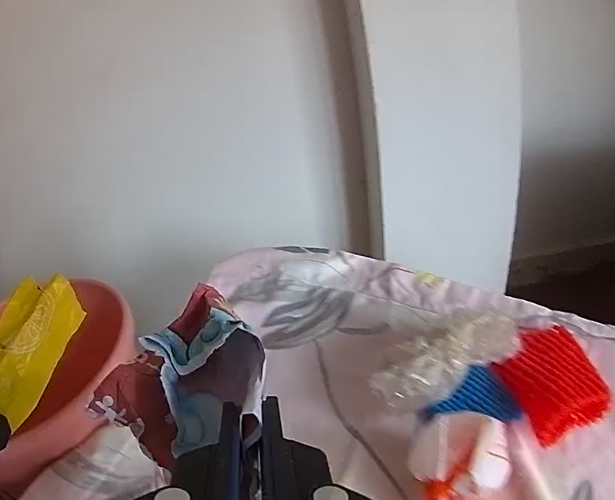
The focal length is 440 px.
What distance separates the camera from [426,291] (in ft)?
1.166

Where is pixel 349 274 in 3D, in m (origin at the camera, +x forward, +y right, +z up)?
(0.389, 0.037, -0.021)

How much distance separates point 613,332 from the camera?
0.278m

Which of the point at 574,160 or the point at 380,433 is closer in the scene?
the point at 380,433

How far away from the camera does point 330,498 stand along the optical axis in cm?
7.3

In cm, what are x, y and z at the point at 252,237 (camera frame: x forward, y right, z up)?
(83.9, -10.4, 2.4)

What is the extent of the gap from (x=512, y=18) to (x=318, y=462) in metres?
0.744

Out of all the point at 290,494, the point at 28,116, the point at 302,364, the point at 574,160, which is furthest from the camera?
the point at 574,160

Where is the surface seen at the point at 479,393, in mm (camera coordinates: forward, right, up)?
(256, 113, -88)

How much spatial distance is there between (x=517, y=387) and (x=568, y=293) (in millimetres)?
1045

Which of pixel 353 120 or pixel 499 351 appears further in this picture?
pixel 353 120

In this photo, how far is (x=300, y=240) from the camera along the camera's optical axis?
0.858 meters

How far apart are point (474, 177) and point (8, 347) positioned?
72.4 cm

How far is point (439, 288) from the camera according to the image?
0.355 m

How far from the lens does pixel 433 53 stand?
2.006 feet

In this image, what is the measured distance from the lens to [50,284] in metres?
0.182

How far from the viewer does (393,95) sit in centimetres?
63.6

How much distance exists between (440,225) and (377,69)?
0.295 meters

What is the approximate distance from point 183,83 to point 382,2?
34.6 centimetres

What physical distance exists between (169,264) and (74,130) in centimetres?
32.2

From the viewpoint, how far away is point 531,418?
0.739ft

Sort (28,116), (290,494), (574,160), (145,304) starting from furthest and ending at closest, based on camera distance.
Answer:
(574,160) > (145,304) > (28,116) > (290,494)

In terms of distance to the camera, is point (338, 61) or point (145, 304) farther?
point (145, 304)
